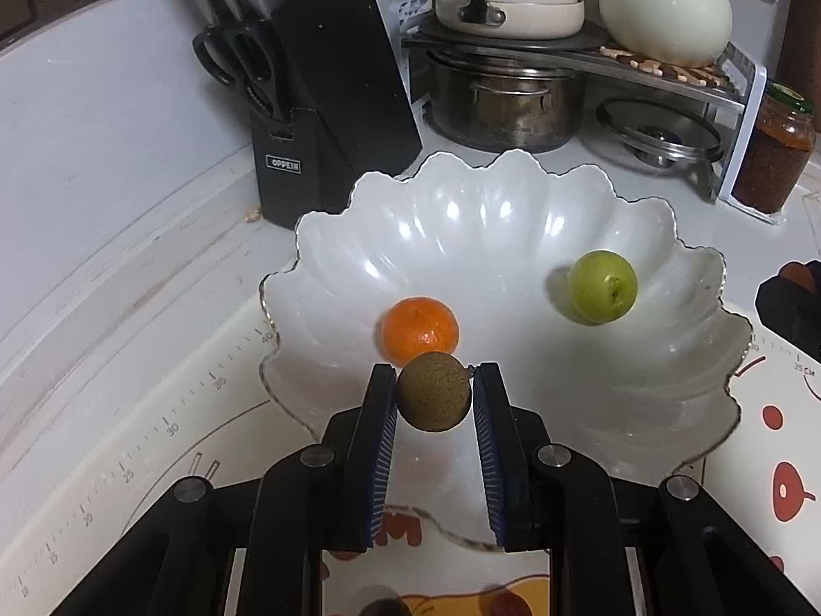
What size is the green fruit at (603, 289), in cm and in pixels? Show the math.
Actual size ~ 4.8 cm
Edges: (593, 250), (612, 321)
Size in pixels = sqrt((612 - 593)**2 + (321 - 250)**2) = 73 px
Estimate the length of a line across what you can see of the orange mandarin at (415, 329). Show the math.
Actual size ~ 5.0 cm
Edges: (376, 340), (456, 318)
Size in pixels = sqrt((456 - 376)**2 + (340 - 318)**2) = 83 px
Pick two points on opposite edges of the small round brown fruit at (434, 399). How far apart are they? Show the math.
Actual size ~ 2.3 cm
Edges: (434, 351), (434, 432)
Size in pixels = 432 - 351 = 81 px
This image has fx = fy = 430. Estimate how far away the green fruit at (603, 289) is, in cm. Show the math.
Distance = focal length * actual size / size in pixels = 430 * 4.8 / 73 = 28.3 cm
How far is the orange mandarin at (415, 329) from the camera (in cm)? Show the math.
Distance = focal length * actual size / size in pixels = 430 * 5.0 / 83 = 25.9 cm
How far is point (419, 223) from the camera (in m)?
0.323
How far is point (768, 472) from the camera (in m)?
0.191
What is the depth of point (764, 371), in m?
0.247
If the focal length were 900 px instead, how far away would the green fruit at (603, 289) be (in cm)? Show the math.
Distance = focal length * actual size / size in pixels = 900 * 4.8 / 73 = 59.2 cm
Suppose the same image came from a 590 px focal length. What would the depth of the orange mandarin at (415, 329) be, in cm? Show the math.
Distance = focal length * actual size / size in pixels = 590 * 5.0 / 83 = 35.5 cm
